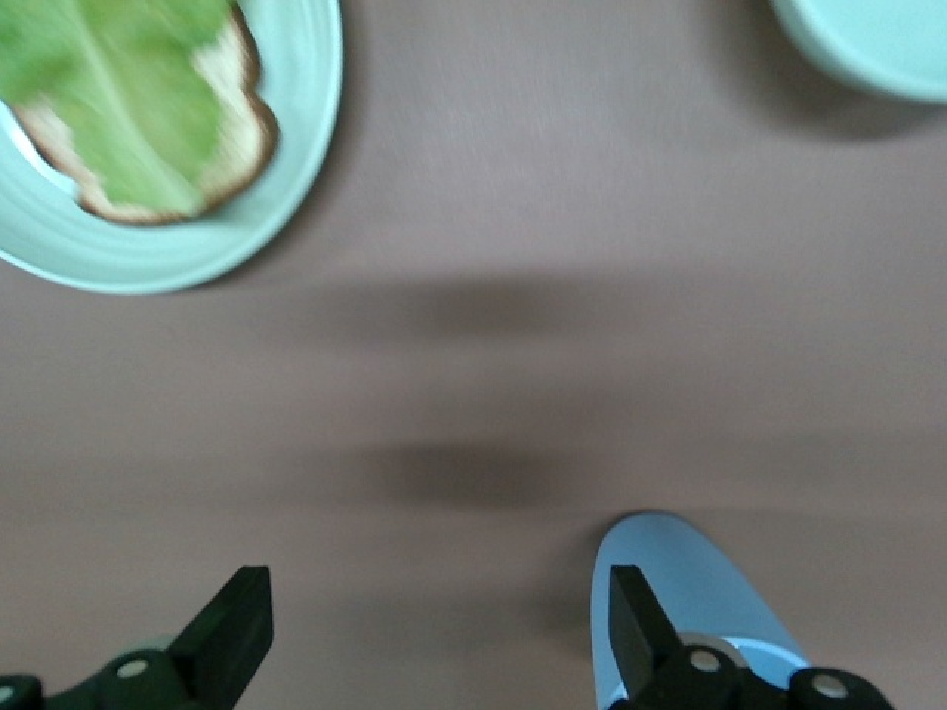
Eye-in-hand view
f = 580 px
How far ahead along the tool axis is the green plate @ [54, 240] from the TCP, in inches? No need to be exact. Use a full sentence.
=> The forward offset of the green plate @ [54, 240] from the gripper's fingertips along the gripper's axis is 4 inches.
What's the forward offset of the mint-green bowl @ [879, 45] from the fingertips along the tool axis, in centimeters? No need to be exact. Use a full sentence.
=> Only counting the approach direction, the mint-green bowl @ [879, 45] is forward of the fingertip plane by 7 centimeters.
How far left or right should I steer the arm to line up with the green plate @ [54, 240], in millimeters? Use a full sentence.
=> The lateral move that lines the hand up with the green plate @ [54, 240] is 176 millimeters to the left.
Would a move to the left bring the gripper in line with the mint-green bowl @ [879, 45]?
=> No
